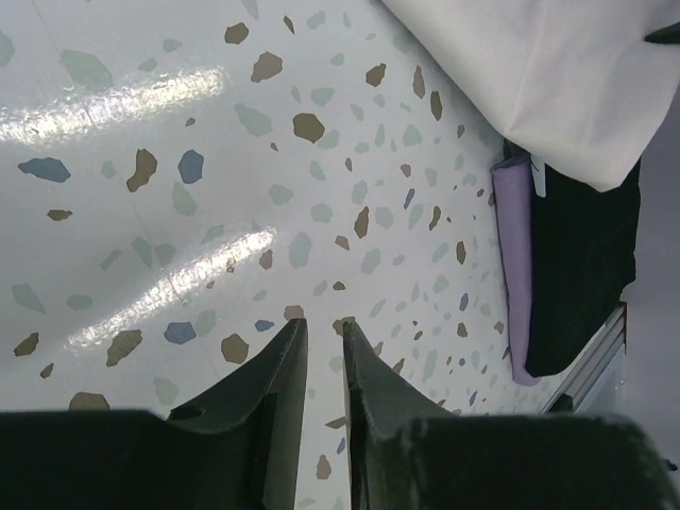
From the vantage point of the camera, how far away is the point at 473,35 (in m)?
0.258

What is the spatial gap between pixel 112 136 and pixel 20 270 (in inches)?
2.54

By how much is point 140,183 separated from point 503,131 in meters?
0.234

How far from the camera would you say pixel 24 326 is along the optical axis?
165 millimetres

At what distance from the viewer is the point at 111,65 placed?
0.169m

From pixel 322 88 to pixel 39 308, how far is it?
17.5 cm

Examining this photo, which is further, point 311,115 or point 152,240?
point 311,115

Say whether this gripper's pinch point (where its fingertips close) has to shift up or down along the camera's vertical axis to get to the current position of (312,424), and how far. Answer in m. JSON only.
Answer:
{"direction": "down", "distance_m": 0.085}

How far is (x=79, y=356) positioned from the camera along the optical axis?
0.586 ft

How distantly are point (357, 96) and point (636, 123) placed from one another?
206 mm

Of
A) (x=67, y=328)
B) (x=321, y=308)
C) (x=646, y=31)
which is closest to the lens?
(x=67, y=328)

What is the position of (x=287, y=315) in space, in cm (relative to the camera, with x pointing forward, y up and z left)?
(24.5, -3.3, 3.5)

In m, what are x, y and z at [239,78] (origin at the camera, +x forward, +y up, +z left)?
(0.204, 0.089, 0.053)

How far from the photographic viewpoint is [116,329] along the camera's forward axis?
18.7 centimetres

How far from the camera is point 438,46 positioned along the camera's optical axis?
0.260 metres

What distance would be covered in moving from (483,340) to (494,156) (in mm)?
169

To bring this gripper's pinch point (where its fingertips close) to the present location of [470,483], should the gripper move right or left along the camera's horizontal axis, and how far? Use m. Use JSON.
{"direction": "right", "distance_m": 0.017}

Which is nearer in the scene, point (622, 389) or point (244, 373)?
point (244, 373)

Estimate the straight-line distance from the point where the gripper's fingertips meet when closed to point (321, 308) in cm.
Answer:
11.3

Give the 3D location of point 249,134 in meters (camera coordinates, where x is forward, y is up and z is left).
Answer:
(0.212, 0.064, 0.050)

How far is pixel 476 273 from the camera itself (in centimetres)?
36.5

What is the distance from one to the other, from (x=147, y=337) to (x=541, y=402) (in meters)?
0.470

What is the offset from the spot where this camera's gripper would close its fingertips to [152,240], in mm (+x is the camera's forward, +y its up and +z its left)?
(42, 33, 82)

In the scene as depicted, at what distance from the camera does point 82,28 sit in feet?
0.527

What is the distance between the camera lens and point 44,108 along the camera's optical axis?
15.7 centimetres

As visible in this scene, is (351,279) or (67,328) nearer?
(67,328)

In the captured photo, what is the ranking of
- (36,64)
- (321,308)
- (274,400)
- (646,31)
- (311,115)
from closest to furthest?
(274,400) < (36,64) < (311,115) < (321,308) < (646,31)
